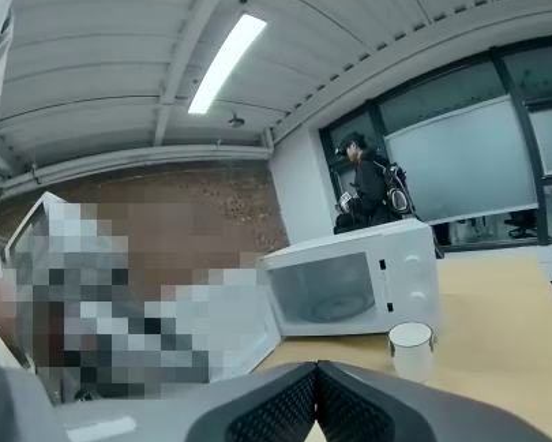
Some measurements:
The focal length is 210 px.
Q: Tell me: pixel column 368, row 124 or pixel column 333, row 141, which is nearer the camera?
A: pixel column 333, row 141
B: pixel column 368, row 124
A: B
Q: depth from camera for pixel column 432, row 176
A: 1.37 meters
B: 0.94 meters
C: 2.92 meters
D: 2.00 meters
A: D
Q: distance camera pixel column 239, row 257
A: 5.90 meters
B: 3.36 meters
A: B
